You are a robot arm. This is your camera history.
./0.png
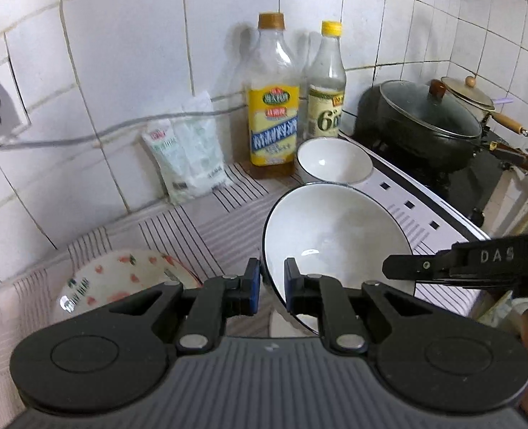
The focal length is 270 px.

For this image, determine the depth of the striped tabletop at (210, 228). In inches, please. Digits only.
15.0
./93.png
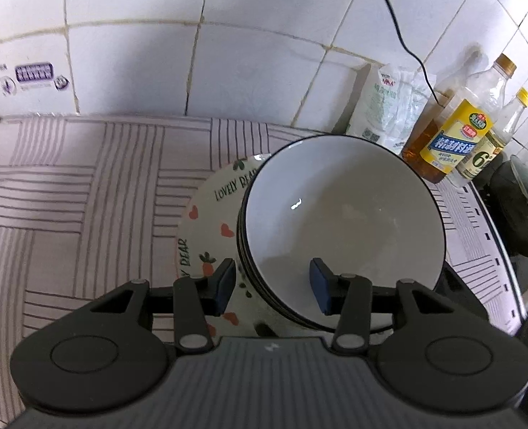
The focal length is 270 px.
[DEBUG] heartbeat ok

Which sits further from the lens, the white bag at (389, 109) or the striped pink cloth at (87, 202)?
white bag
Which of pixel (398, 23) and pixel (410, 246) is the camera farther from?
pixel (398, 23)
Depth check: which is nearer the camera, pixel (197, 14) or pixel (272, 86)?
pixel (197, 14)
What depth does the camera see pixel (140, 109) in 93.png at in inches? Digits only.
11.6
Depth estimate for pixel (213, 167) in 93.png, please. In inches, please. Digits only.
11.2
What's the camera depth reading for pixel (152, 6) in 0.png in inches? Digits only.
9.1
